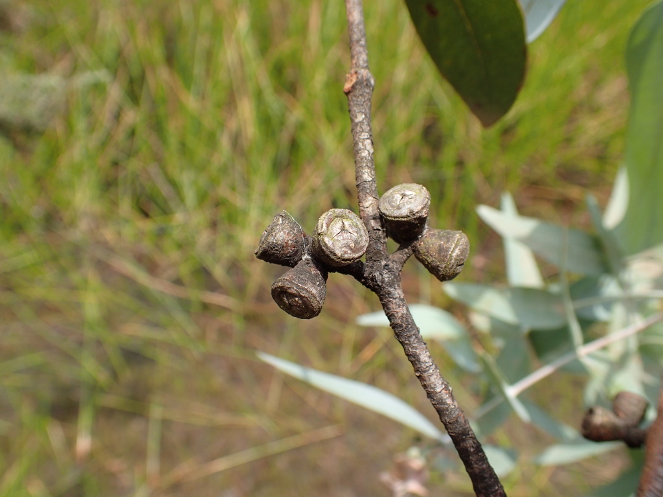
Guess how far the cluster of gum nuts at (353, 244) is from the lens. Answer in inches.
4.1 inches
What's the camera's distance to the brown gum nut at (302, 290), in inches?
4.1 inches
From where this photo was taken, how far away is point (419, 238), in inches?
4.5 inches
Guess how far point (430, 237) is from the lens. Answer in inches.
4.5 inches
